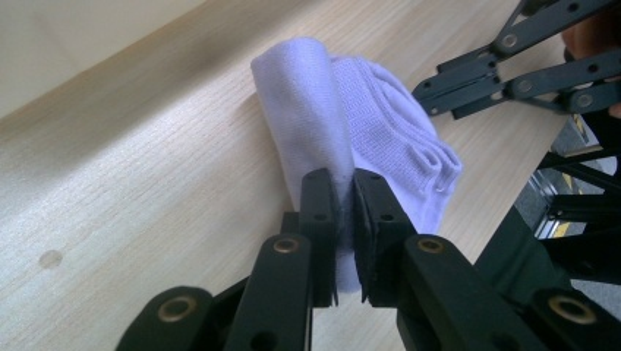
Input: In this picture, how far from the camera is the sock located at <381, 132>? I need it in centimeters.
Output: 11.5
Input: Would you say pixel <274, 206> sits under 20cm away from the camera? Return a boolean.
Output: true
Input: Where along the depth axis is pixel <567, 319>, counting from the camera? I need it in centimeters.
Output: 5.1
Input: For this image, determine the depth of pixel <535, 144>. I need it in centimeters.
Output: 21.6
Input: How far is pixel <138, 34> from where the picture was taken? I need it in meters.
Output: 0.120
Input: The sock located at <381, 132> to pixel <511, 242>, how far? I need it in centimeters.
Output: 22.4
